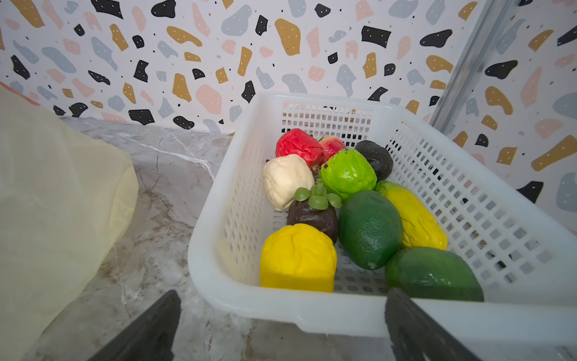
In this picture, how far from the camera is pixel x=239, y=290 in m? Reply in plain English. It's about 0.100 metres away.
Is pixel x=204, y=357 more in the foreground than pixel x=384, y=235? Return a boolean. True
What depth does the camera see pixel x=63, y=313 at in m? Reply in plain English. 0.173 metres.
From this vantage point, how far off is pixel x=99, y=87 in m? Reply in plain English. Looks like 0.455 metres.
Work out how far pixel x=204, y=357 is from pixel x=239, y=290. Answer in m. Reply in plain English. They're about 0.110 metres apart.
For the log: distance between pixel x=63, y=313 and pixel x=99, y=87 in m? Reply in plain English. Close to 0.471 metres.
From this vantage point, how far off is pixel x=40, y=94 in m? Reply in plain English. I'd say 0.464 metres.
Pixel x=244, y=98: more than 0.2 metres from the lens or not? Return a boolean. True
